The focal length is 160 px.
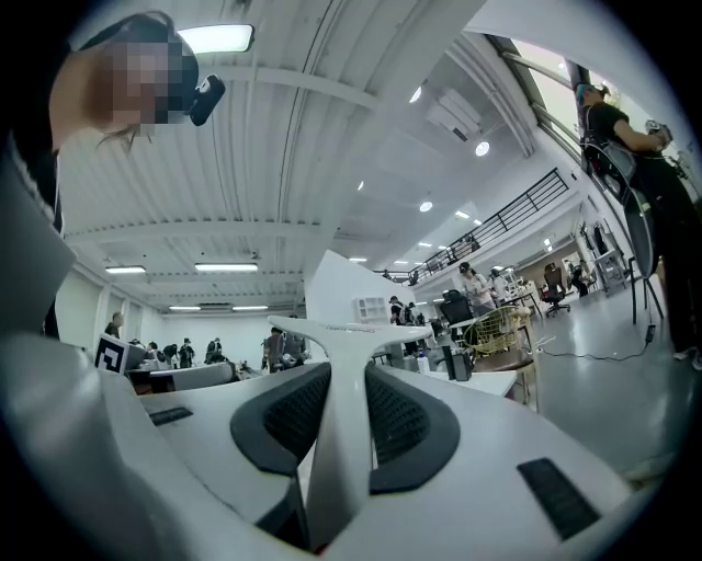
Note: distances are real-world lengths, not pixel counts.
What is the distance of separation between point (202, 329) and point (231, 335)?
1.071 meters

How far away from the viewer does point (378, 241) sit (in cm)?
874.4

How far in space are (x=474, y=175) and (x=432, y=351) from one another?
6126 mm

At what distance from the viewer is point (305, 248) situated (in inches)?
122.02

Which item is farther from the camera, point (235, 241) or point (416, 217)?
point (416, 217)

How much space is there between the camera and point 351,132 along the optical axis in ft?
4.192

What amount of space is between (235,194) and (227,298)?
4.138 m

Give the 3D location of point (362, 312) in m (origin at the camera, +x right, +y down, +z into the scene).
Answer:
(0.308, 0.929, 4.447)

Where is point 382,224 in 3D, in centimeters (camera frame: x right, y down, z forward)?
(145.1, -258.0, 742.9)

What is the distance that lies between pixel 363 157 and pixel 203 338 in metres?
6.457

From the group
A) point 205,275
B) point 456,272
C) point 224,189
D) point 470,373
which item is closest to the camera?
point 470,373

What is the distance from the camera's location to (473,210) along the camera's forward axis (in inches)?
236.21

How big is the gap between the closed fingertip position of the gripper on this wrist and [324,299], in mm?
3995

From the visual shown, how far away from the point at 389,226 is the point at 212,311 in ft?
26.674

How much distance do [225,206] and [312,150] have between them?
52.87 inches

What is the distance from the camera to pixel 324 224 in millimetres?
2362

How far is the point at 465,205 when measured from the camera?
591.2 cm

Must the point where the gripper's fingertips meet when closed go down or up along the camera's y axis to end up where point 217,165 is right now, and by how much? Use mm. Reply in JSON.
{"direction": "up", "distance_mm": 1240}

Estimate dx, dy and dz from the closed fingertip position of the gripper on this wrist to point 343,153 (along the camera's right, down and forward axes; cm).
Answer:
(-7.2, -138.3, 139.6)

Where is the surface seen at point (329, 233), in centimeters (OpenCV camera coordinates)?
(-32.8, -68.3, 242.9)

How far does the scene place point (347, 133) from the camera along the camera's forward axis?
4.233 ft

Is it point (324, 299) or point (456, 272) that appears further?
point (456, 272)

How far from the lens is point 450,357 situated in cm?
67.1

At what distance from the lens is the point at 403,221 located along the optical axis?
293.73 inches

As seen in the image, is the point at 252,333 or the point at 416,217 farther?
the point at 416,217

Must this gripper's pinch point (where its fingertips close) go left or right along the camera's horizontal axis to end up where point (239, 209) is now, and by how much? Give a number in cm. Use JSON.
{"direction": "left", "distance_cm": 149.3}

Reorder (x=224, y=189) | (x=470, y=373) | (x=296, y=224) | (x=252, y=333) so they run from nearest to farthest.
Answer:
1. (x=470, y=373)
2. (x=224, y=189)
3. (x=296, y=224)
4. (x=252, y=333)
